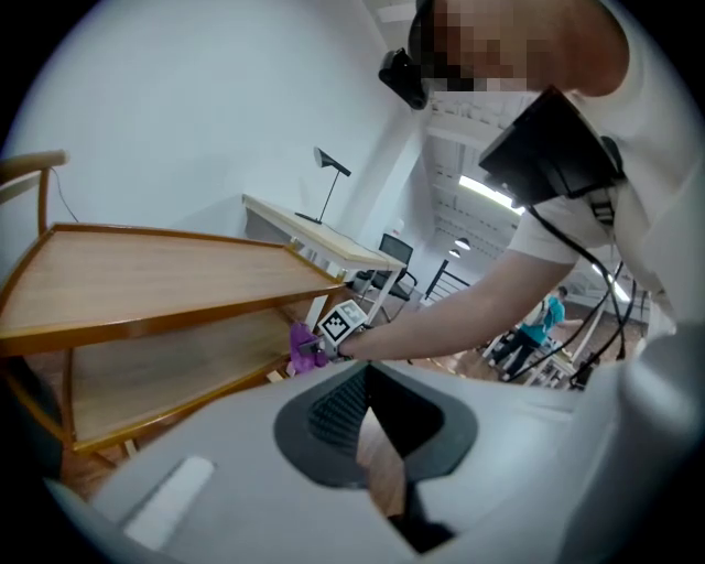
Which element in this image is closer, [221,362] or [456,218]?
[221,362]

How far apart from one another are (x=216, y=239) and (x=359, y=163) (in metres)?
1.661

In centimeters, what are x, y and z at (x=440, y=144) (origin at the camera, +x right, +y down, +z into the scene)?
(142.2, -227.7, 214.4)

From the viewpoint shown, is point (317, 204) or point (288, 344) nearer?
point (288, 344)

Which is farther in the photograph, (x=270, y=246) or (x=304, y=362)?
(x=270, y=246)

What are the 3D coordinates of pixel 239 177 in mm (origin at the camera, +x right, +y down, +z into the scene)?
(-702, -626, 797)

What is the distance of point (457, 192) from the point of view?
9.789 ft

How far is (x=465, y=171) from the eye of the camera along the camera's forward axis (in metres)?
2.434

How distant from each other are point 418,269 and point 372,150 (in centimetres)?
433.3

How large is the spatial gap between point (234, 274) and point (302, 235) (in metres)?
0.415

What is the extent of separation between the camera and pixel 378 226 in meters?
2.030

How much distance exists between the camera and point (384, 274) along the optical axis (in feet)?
6.493

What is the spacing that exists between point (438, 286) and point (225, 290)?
4.391 m

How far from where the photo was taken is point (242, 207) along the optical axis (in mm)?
911

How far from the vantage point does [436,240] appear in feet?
16.195

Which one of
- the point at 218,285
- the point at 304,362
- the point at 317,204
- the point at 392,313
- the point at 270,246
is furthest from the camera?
the point at 392,313

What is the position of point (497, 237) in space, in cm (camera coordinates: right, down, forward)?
(406.4, -123.6, 382.4)

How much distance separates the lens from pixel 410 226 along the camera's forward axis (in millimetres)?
3643

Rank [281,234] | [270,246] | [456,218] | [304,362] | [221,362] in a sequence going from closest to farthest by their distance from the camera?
1. [221,362]
2. [304,362]
3. [270,246]
4. [281,234]
5. [456,218]

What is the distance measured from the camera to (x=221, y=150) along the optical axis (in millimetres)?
626

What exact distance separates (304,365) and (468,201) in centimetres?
462.1

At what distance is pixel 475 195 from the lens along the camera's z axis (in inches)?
110.37

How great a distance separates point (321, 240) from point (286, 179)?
2.797 ft
